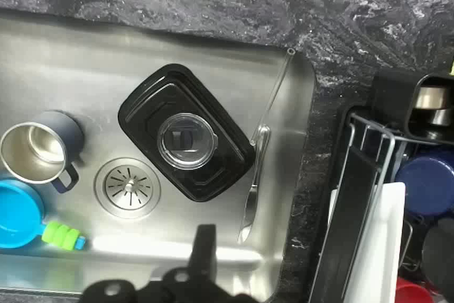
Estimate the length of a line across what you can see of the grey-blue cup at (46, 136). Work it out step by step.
Physical size ≈ 11.6 cm
Edge pixels: (32, 182), (55, 110)
Apparent size = √((55 - 32)² + (182 - 110)²) = 76 px
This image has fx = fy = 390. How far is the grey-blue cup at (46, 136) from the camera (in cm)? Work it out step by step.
Depth = focal length · physical size / apparent size = 390 · 11.6 / 76 = 59.5 cm
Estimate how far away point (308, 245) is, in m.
0.595
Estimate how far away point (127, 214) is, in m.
0.713
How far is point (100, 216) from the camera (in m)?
0.709
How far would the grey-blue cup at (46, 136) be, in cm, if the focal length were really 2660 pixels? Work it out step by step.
Depth = focal length · physical size / apparent size = 2660 · 11.6 / 76 = 406.0 cm
